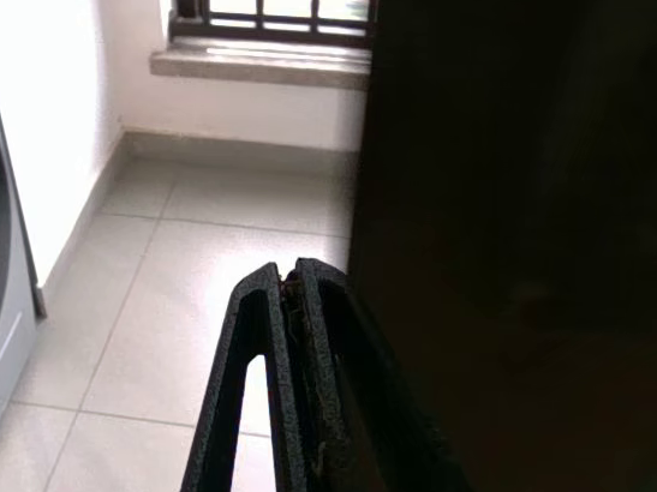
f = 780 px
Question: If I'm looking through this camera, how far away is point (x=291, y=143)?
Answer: Roughly 6.3 ft from the viewpoint.

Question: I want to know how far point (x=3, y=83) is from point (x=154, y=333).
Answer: Roughly 1.8 ft.

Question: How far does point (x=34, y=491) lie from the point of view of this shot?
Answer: 3.9 ft or so.

